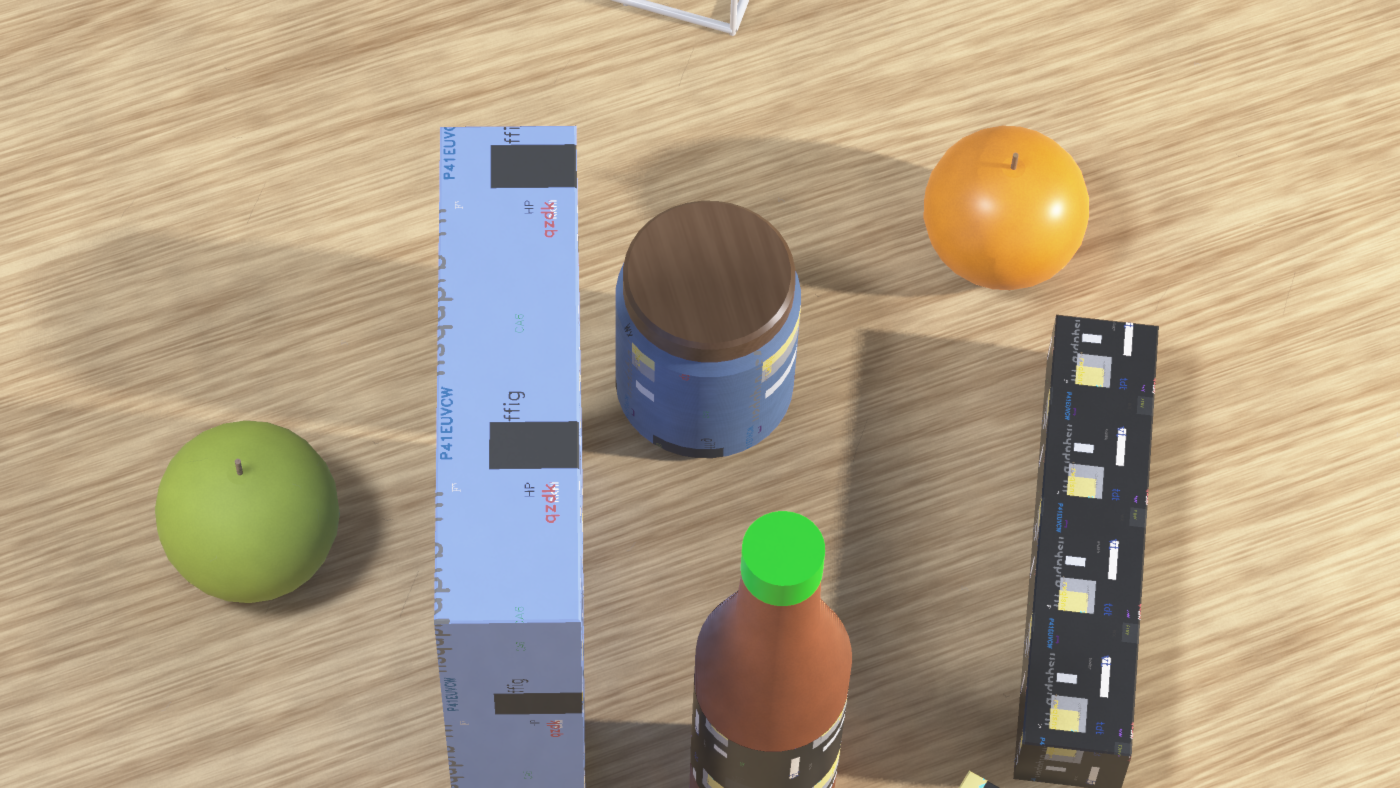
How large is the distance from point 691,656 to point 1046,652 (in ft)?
0.498

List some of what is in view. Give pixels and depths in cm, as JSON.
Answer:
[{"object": "jar", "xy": [706, 329], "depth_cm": 150.0}, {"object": "box", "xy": [1087, 555], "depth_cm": 152.1}]

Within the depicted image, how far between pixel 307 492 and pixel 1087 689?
13.06 inches

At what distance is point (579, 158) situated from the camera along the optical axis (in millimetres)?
1656

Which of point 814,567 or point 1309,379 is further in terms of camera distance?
point 1309,379

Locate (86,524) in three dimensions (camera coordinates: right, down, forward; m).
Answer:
(-0.264, 0.056, 1.562)

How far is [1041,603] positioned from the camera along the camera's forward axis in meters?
1.510

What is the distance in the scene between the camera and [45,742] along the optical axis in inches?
59.56

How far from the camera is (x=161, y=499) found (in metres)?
1.510

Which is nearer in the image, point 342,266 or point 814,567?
point 814,567

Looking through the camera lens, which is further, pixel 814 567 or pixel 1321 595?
pixel 1321 595

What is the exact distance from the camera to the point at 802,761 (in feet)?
4.620

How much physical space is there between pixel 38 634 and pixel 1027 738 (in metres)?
0.419

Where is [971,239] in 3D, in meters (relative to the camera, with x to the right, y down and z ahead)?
(0.118, -0.067, 1.580)

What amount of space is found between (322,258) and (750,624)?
376 millimetres

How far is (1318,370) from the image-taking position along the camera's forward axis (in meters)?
1.611

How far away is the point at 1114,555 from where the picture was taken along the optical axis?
1522 mm

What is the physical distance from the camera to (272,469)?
1.499 metres
